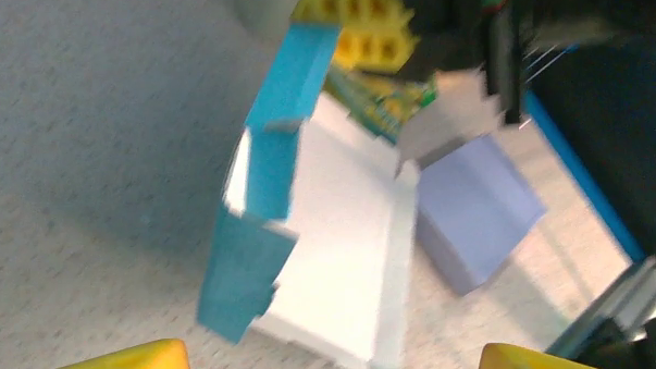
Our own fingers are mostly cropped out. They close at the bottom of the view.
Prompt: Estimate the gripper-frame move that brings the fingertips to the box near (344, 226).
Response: right 0.9 centimeters, then down 11.6 centimeters, then forward 26.8 centimeters

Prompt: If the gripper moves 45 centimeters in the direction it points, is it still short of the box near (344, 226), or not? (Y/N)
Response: N

